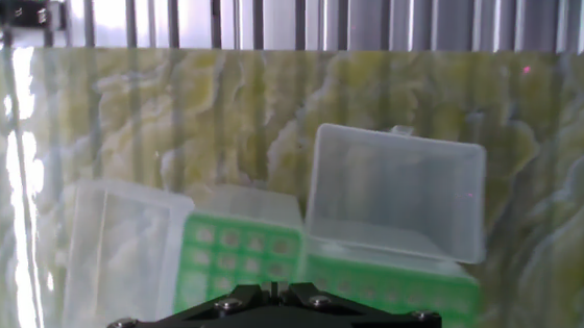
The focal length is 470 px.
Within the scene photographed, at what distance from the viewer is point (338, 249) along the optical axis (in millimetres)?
346

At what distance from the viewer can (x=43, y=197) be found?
18.17 inches

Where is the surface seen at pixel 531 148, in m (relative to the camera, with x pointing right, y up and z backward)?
(0.230, 0.015, -0.458)

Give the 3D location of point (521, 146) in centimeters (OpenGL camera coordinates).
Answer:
(22.1, 1.7, -45.8)

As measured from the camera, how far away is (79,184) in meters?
0.460

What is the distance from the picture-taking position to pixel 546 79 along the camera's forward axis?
449 mm

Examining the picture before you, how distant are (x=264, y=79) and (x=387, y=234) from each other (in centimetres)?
19.0

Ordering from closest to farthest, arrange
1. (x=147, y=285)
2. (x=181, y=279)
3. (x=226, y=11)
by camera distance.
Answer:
(x=181, y=279) < (x=226, y=11) < (x=147, y=285)

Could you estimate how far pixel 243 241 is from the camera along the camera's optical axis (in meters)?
0.329

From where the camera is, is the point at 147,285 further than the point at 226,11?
Yes

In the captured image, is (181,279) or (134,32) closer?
(181,279)

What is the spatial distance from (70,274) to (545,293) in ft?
1.562

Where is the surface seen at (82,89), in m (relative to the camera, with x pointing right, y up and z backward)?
(-0.200, 0.072, -0.448)

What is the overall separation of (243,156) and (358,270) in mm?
175

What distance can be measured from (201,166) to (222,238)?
0.474 ft

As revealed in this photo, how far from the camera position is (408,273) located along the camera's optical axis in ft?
1.104

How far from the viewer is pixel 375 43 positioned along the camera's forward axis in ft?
1.466

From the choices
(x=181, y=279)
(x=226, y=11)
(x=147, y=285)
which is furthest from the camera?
(x=147, y=285)

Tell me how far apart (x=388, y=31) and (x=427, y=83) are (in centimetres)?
6.1

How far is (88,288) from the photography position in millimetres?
473

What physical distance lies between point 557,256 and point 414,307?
0.222m

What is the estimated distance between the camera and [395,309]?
338 mm
